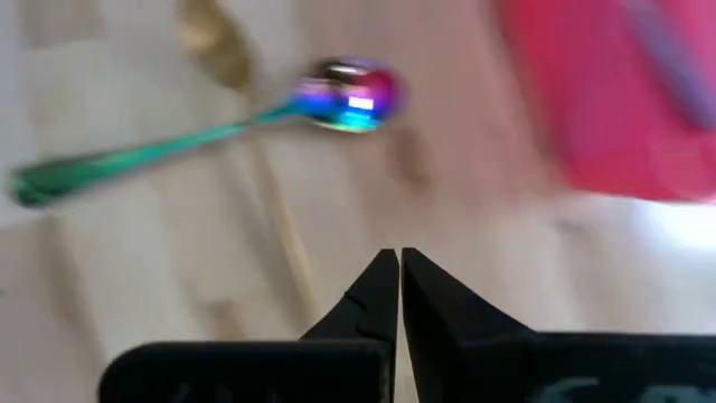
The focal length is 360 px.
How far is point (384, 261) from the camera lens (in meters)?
0.094

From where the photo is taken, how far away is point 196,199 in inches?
6.29

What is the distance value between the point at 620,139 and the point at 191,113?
0.185 m

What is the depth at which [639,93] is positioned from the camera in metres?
0.137

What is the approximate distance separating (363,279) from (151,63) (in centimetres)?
14.4

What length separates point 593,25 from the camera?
15.0 centimetres

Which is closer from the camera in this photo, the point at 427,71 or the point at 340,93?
the point at 340,93

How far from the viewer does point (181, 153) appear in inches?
6.27

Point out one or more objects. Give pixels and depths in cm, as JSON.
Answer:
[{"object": "iridescent green-handled spoon", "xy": [348, 94], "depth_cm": 16.0}]

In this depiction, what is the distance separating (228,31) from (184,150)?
0.055m

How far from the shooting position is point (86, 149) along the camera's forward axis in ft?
0.500

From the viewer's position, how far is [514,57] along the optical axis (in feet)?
0.625

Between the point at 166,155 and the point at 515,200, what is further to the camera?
the point at 515,200

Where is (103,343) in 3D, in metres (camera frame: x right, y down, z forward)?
(-0.110, 0.059, 0.151)

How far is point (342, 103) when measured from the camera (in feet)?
0.523

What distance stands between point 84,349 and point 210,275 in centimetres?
5.8

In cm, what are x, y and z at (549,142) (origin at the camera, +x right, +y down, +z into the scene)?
(9.8, -3.2, 19.2)
